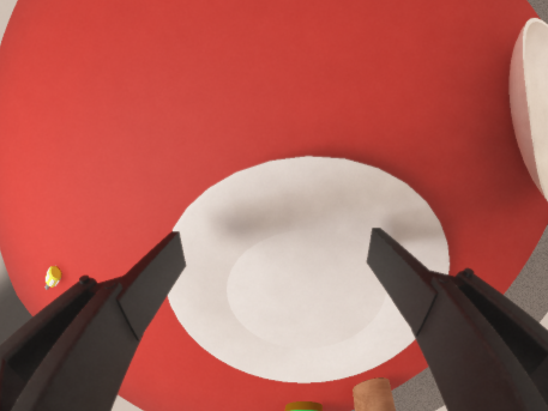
Is it the case that the point at column 198, row 297 lies farther from the camera than the screwdriver located at column 53, row 277?
no
Need depth of the plate located at column 300, row 267 from the camera. Round it.
roughly 0.15 metres
What's the depth to the cylinder located at column 374, row 405? Round it.
roughly 0.16 metres
How far does the camera sit from the point at column 128, row 100? Round it.
roughly 0.13 metres
Tell me the distance from the camera to the point at column 392, row 210. Round it.
roughly 0.12 metres
What depth does the camera see the point at column 197, row 204 at? Round it.
roughly 0.13 metres
What's the z-distance of the point at column 419, row 241 from the camera? Round it.
roughly 0.12 metres
Camera distance of the point at column 194, row 140? Round it.
roughly 0.13 metres
